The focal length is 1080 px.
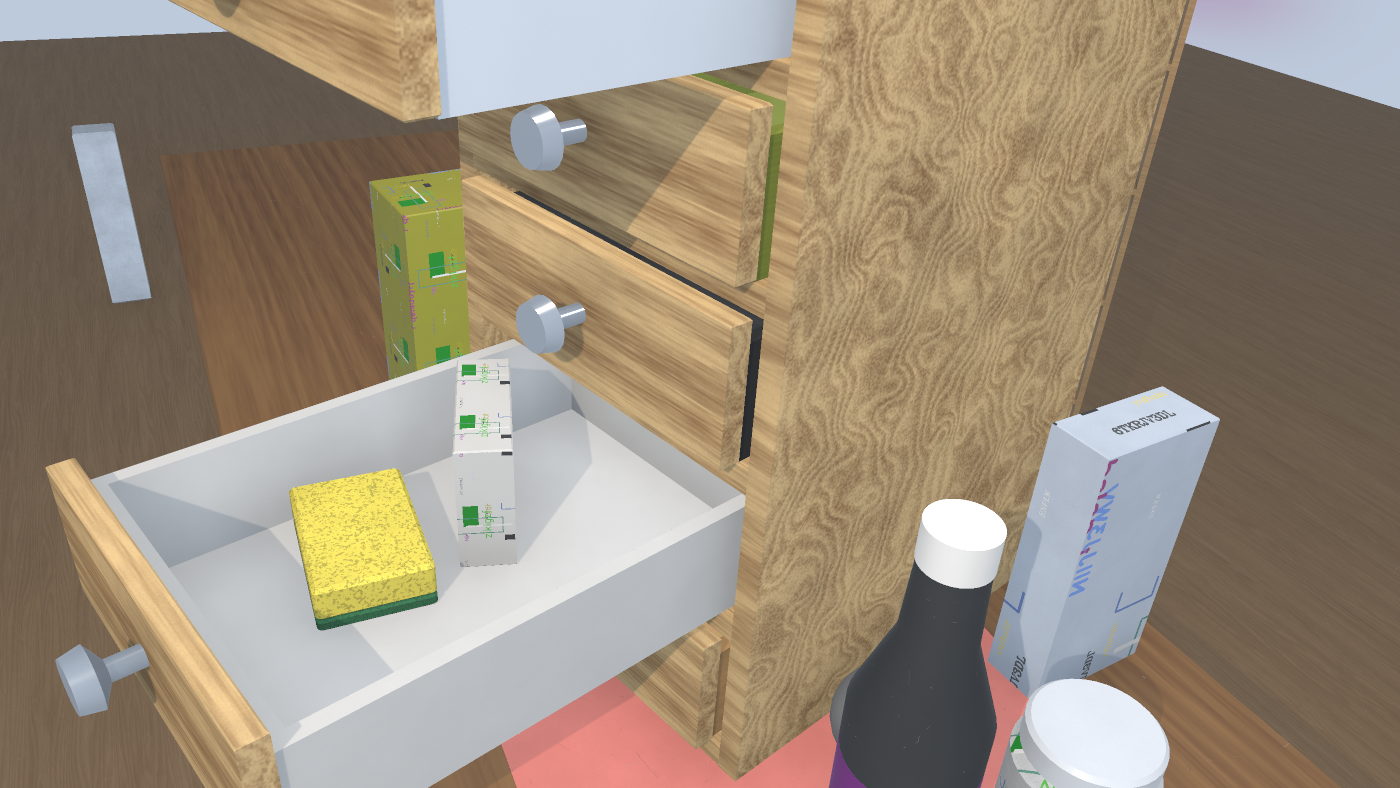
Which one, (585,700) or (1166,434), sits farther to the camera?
(585,700)

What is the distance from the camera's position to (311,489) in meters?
0.546

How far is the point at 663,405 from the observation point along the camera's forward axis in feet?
1.597

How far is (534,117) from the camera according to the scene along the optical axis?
0.444m

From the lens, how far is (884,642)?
0.421 meters

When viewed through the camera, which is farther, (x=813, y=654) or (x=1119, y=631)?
(x=1119, y=631)

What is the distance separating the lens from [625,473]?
616 millimetres

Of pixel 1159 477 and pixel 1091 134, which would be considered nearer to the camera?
pixel 1091 134

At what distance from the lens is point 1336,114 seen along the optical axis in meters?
4.441

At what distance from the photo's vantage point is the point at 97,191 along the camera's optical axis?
89.66 inches

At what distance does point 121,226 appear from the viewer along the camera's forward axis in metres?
2.332

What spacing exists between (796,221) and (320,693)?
283 mm

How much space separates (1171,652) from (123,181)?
2300mm

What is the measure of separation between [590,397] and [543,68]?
0.342 m

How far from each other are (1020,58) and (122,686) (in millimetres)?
1475

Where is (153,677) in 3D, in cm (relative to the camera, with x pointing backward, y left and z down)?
(-43.1, 21.8, 11.3)

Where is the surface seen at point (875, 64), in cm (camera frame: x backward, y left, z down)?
(-39.5, -6.4, -12.0)
